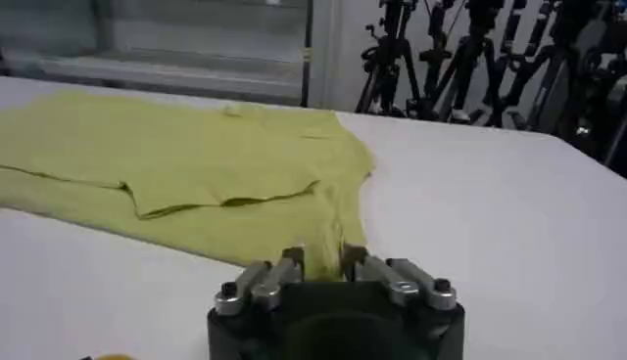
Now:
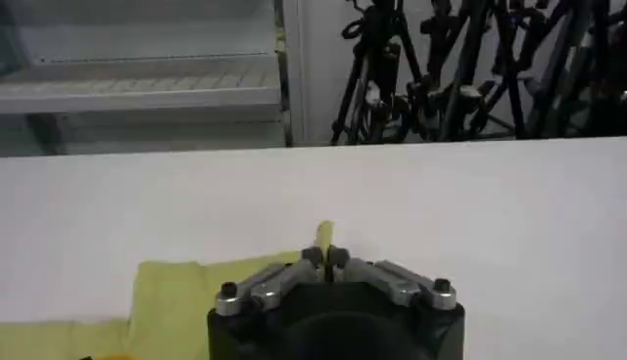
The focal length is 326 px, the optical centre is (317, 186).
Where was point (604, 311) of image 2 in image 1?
[424, 177]
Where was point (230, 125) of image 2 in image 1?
hidden
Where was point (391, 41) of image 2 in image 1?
[393, 62]
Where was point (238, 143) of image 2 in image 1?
hidden
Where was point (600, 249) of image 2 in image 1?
[444, 163]
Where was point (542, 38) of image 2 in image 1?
[527, 80]
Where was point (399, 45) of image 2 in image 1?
[399, 66]
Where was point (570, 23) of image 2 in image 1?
[546, 70]
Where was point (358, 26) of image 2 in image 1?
[374, 51]
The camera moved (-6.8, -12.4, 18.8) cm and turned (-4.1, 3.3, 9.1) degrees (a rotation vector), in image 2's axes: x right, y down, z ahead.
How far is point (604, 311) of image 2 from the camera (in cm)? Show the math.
In image 1: (424, 177)
Lens distortion: small
Without the rotation = (424, 177) rotated by (4.1, -3.3, -9.1) degrees = (400, 139)
Shift in x = 400 - 604 = -204 px
Pixels from centre = 400 - 317 = 83 px
Depth = (focal length * move right - pixels from centre * move ahead) / shift = (326 * (-6.8) - 83 * 18.8) / (-204) = (-2216.8 - 1560.4) / (-204) = -3777.2 / (-204) = 18.5 cm
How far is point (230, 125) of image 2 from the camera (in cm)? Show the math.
In image 1: hidden, so can't triangulate
Depth: about 118.9 cm
